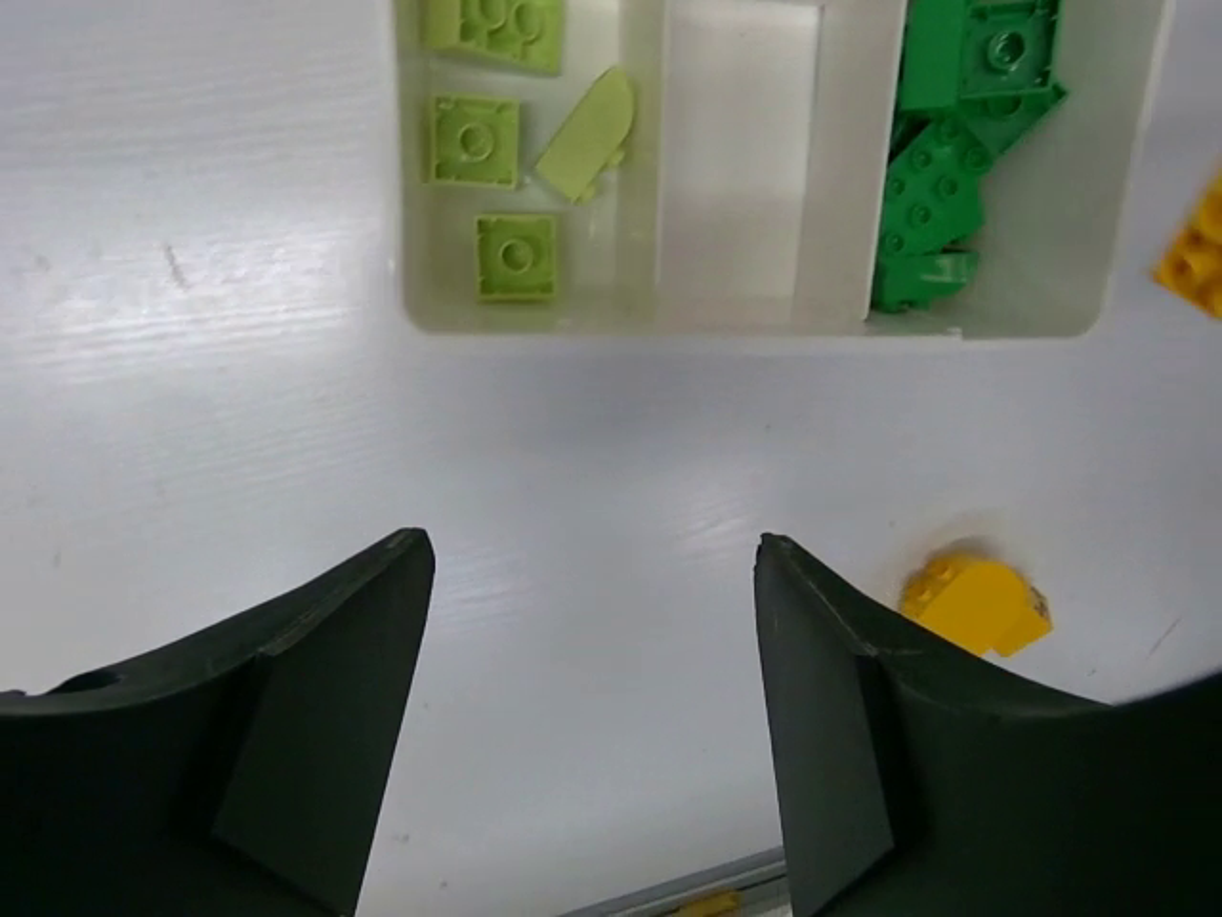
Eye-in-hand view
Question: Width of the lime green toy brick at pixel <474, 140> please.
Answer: 32 millimeters

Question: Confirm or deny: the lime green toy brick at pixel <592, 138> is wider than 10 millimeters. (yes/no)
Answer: Yes

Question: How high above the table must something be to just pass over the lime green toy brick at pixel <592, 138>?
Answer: 36 millimeters

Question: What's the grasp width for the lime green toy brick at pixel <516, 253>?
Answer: 31 millimeters

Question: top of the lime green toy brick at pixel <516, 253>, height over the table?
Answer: 25 millimeters

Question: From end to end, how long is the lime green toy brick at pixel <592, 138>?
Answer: 46 millimeters

